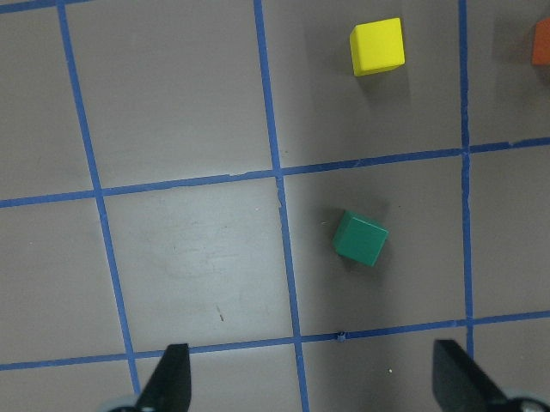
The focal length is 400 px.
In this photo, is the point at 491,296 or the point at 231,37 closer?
the point at 231,37

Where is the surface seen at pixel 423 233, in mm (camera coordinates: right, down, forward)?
(193, 35, 528)

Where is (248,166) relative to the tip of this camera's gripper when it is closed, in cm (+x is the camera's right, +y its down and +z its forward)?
(-4.9, -11.0, 35.3)

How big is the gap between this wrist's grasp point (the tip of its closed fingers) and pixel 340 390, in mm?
469

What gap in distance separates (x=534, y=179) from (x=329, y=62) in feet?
0.996

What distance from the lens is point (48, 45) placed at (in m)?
0.487

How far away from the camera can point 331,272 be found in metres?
0.540

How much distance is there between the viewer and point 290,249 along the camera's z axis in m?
0.534

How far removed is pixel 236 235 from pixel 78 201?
0.212 meters

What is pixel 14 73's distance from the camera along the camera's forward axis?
0.493 metres

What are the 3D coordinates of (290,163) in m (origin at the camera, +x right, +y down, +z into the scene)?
(0.017, -0.057, 0.511)

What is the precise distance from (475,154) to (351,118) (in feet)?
0.543

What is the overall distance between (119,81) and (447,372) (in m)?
0.490

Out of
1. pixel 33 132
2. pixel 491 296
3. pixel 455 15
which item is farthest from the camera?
pixel 491 296

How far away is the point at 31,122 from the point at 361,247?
17.42 inches

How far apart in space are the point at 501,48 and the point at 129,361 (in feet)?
2.108

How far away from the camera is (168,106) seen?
1.638 feet

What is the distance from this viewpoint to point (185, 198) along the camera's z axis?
1.713 ft

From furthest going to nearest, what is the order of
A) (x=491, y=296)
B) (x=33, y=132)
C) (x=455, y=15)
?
1. (x=491, y=296)
2. (x=33, y=132)
3. (x=455, y=15)

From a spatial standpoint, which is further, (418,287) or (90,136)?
(418,287)

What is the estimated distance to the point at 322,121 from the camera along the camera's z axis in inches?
19.72

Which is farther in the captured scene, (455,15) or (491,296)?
(491,296)

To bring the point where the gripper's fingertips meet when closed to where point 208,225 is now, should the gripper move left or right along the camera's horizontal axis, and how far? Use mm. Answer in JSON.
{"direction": "left", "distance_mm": 104}

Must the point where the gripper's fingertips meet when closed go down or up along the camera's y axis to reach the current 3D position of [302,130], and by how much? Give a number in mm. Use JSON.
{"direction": "up", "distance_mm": 155}

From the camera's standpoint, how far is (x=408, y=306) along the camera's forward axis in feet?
1.799

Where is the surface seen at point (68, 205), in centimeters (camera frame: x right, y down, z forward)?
(-27.6, -0.3, 52.5)

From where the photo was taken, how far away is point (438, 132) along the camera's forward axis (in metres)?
0.502
